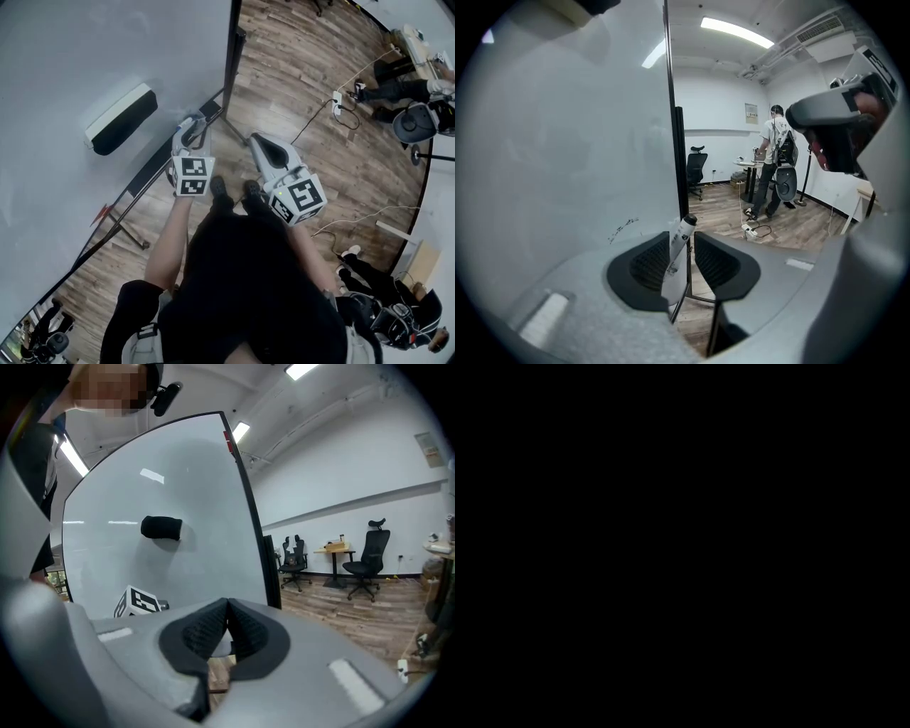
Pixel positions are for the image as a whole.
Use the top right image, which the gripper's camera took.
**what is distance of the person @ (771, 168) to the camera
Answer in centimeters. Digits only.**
133

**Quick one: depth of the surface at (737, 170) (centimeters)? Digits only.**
289

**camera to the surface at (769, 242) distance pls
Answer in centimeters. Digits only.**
110

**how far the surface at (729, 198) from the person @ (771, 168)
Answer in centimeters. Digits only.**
109

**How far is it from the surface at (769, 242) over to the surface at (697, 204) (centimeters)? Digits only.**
136

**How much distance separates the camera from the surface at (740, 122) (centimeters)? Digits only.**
247

